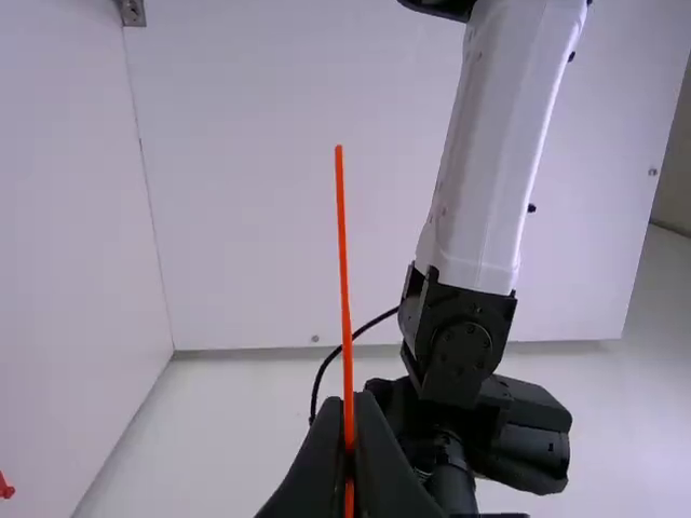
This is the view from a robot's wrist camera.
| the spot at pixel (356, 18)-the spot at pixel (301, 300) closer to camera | the spot at pixel (356, 18) |
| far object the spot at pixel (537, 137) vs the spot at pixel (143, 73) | the spot at pixel (143, 73) |
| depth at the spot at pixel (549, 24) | 232 millimeters |
